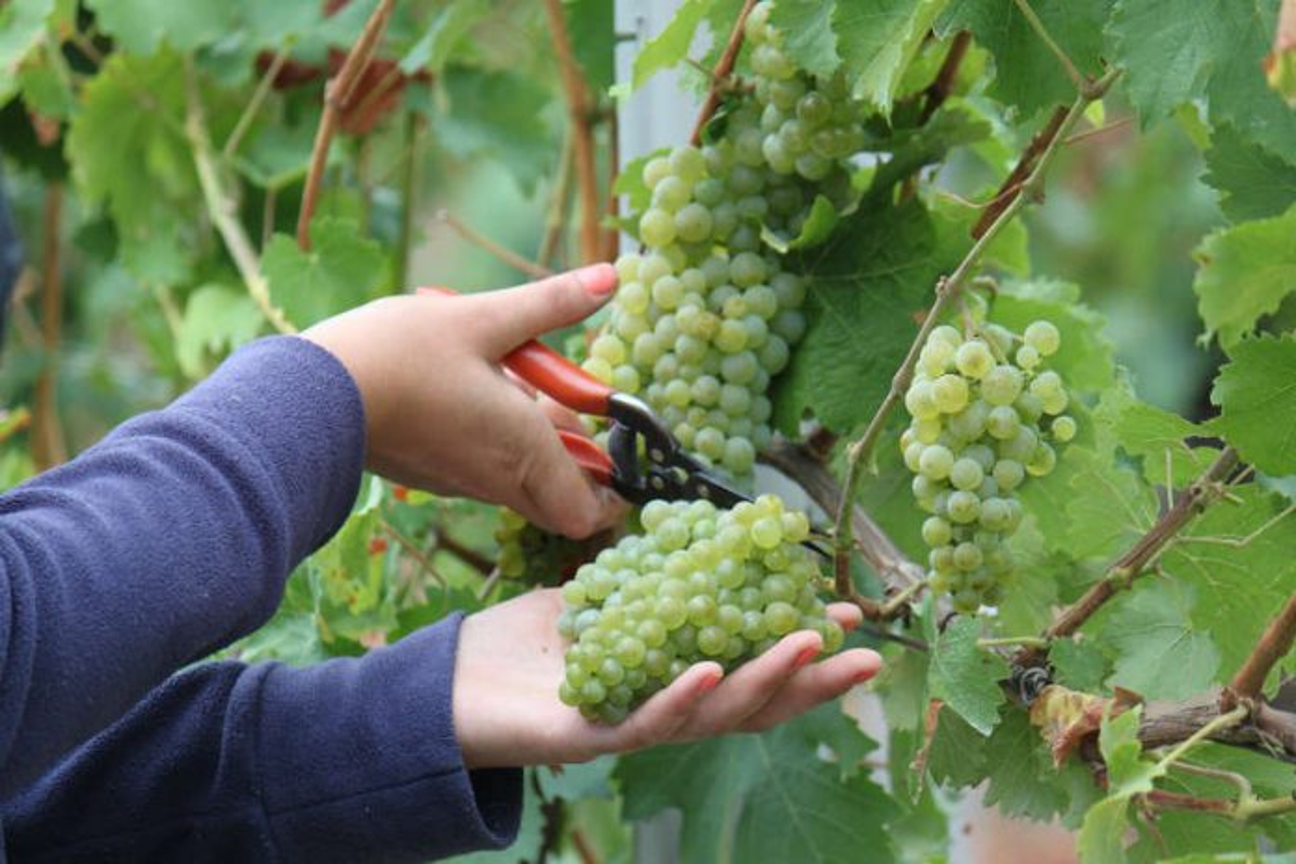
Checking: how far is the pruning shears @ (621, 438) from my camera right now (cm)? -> 122.3 cm
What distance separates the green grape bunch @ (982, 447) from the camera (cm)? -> 108.0 cm
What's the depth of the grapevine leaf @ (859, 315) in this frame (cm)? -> 123.3 cm
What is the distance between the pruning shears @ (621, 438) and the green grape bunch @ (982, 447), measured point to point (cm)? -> 19.9 cm
